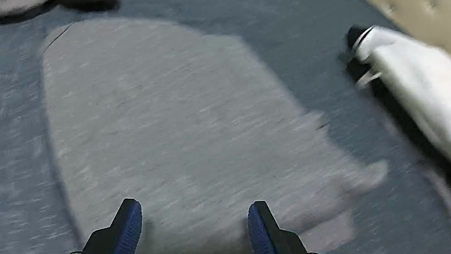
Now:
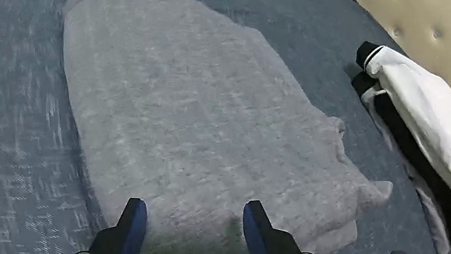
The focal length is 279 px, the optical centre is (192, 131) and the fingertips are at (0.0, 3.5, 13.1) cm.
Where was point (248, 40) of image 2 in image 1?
[220, 51]
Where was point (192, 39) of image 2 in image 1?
[159, 61]
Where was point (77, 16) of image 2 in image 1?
[52, 57]
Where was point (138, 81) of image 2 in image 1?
[107, 112]
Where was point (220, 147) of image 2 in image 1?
[183, 163]
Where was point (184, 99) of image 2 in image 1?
[148, 122]
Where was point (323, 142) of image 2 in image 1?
[300, 141]
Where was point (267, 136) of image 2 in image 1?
[235, 145]
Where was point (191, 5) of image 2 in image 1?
[160, 26]
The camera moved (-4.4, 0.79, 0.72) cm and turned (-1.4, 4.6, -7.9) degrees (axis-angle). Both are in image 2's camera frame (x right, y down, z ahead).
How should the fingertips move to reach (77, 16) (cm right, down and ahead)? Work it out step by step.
Same point in image 1: (52, 57)
Lens distortion: noticeable, but triangulation still works here
Corrected for the turn = (52, 57) rotated by (1.4, -4.6, 7.9) degrees = (34, 25)
Parallax in x = 34 - 77 = -43 px
Pixels from centre = 34 - 192 = -158 px
Depth = (focal length * move right - pixels from centre * move ahead) / parallax = (279 * (-4.4) - (-158) * 0.72) / (-43) = (-1227.6 - (-113.76)) / (-43) = -1113.84 / (-43) = 25.9 cm
Right of the camera ≈ -12.2 cm
Down from the camera ≈ -12.2 cm
From the fingertips = (right, down, depth) - fingertips = (-12.2, -12.2, 25.9) - (0.0, 3.5, 13.1) = (-12.2, -15.7, 12.8) cm
Between the fingers? no
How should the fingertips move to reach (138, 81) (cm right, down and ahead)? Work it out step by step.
Same point in image 1: (107, 112)
Lens distortion: small
Corrected for the turn = (107, 112) rotated by (1.4, -4.6, 7.9) degrees = (86, 91)
Parallax in x = 86 - 138 = -52 px
Pixels from centre = 86 - 192 = -106 px
Depth = (focal length * move right - pixels from centre * move ahead) / parallax = (279 * (-4.4) - (-106) * 0.72) / (-52) = (-1227.6 - (-76.32)) / (-52) = -1151.28 / (-52) = 22.1 cm
Right of the camera ≈ -4.4 cm
Down from the camera ≈ -4.1 cm
From the fingertips = (right, down, depth) - fingertips = (-4.4, -4.1, 22.1) - (0.0, 3.5, 13.1) = (-4.4, -7.6, 9.0) cm
Between the fingers? no
